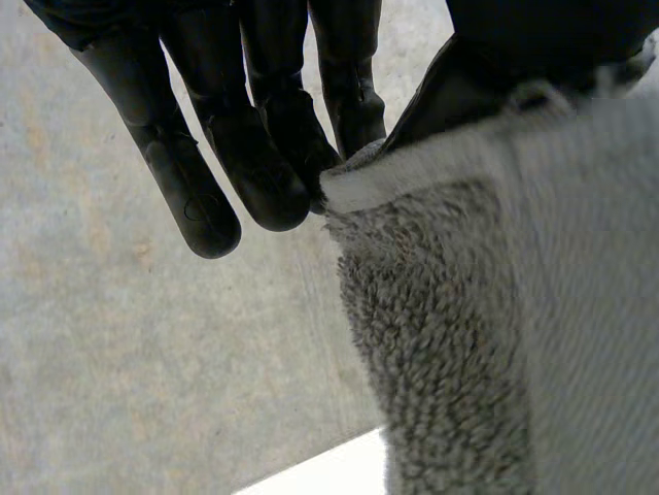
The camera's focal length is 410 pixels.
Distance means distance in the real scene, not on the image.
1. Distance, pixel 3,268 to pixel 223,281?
29.3 cm
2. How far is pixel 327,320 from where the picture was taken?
71.4 cm
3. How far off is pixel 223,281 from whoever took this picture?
65.1 cm
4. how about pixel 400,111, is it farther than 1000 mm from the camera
no
